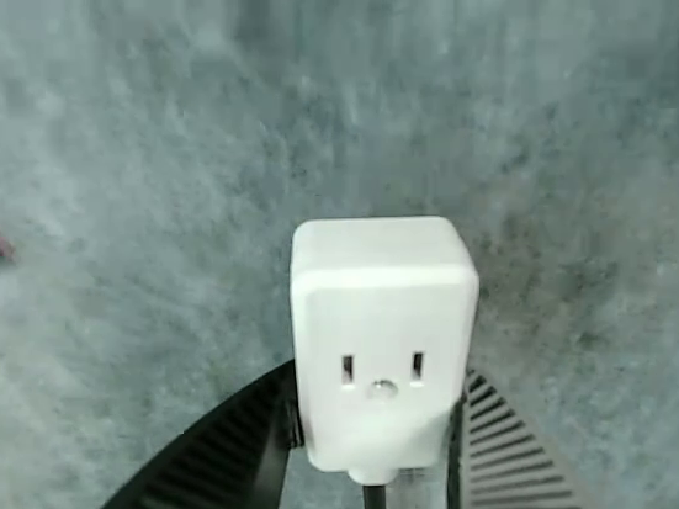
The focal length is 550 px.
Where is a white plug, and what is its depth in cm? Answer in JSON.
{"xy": [383, 286], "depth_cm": 9.0}
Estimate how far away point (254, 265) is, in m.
0.117
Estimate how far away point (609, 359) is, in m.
0.129
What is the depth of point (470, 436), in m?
0.098
